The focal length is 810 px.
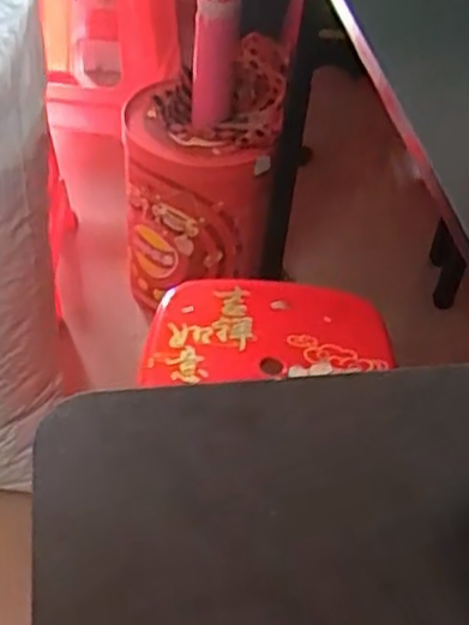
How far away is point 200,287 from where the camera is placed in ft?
2.926

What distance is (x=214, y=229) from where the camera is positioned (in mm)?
1283

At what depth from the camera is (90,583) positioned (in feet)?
1.102

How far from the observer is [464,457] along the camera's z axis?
1.290 ft

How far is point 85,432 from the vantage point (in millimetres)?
381

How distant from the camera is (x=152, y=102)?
4.122 feet

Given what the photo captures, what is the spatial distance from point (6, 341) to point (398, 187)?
39.08 inches

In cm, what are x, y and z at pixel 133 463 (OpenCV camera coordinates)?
(-4.7, 7.1, 37.4)

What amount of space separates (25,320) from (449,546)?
0.742 metres

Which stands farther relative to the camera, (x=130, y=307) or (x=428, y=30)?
(x=130, y=307)

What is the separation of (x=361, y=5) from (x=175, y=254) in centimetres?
51.5

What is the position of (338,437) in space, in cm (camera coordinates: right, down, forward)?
(5.1, 6.1, 39.4)

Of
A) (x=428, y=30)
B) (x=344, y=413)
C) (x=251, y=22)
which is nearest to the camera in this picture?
(x=344, y=413)

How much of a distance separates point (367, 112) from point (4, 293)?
3.180 ft

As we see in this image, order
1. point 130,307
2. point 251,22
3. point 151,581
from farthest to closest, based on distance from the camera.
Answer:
point 130,307 > point 251,22 > point 151,581

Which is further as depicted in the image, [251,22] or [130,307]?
[130,307]

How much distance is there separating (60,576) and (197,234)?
38.22 inches

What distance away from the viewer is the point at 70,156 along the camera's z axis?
1.548m

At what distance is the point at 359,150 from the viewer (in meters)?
1.734

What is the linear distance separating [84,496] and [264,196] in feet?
3.185

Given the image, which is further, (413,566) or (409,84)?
(409,84)

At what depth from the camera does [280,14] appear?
122.0cm

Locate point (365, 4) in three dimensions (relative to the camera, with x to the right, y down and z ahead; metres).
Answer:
(0.141, -0.333, 0.910)
